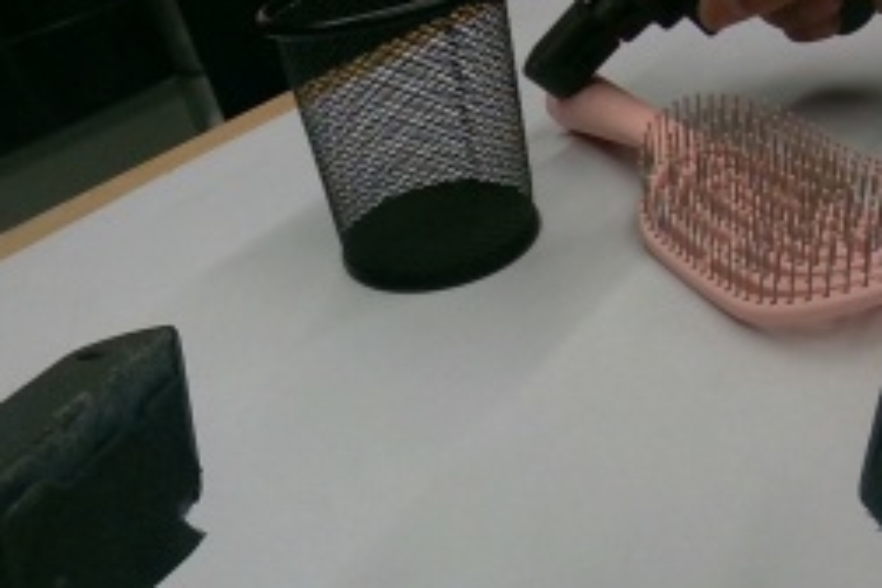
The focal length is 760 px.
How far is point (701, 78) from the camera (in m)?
0.416
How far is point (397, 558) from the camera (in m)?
0.191
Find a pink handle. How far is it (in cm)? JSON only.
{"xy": [607, 113], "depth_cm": 34.1}
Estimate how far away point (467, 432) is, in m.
0.224
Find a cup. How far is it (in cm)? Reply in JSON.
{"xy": [393, 40], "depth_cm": 23.1}
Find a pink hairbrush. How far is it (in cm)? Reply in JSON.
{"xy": [796, 229], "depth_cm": 24.9}
